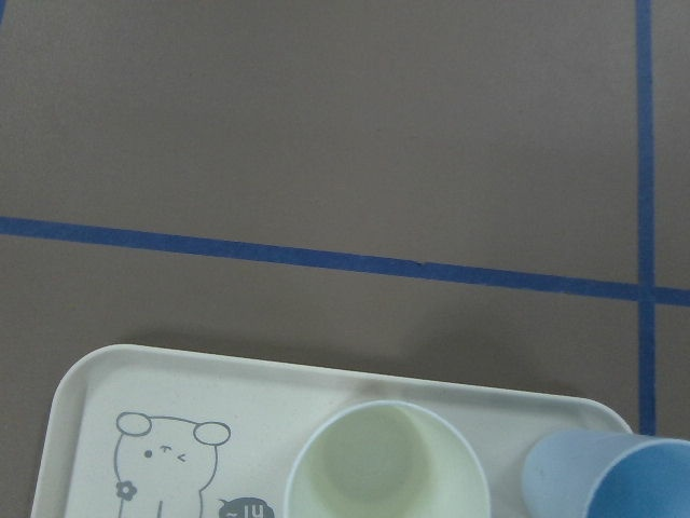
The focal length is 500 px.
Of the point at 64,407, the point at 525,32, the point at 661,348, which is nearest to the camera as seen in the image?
the point at 64,407

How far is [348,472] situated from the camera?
10.42 inches

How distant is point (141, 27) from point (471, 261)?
0.24 meters

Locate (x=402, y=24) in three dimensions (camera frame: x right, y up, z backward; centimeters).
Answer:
(3.5, 14.7, -31.0)

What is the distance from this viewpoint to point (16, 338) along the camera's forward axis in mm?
270

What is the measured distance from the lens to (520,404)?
272mm

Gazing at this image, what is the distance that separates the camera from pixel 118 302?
10.84 inches

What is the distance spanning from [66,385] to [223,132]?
16.1 centimetres

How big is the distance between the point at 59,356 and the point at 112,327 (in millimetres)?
31

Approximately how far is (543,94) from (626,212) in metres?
0.09

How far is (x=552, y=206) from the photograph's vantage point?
0.971 ft

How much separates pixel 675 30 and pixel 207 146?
304 mm

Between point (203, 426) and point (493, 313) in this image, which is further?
point (493, 313)

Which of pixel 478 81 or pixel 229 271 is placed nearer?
pixel 229 271

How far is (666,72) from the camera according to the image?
0.31 meters

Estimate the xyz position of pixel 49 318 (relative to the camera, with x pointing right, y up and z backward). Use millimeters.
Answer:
(-161, -31, -272)

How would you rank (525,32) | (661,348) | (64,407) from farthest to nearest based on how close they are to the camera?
(525,32)
(661,348)
(64,407)

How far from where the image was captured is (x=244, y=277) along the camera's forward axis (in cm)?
28.1

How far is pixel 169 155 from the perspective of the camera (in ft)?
0.95

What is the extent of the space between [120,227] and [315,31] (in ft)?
0.54

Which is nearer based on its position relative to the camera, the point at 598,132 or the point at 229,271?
the point at 229,271

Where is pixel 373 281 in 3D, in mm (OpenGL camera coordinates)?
(16, -11, -284)

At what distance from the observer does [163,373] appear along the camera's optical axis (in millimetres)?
267
